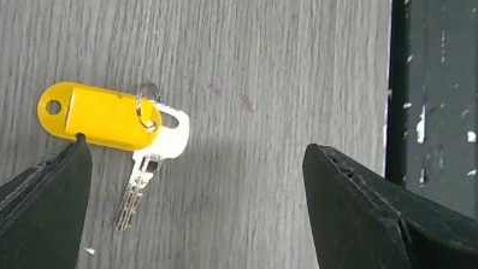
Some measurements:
### Is the yellow key near 101,113 narrow enough for the robot's fingers, which open to 50 mm? (Y/N)
Y

### Considering the location of the yellow key near 101,113, what displacement along the camera's left/right, up/down and forward/back would the silver key near 170,142 need to reach it?
26 mm left, 12 mm up, 10 mm back

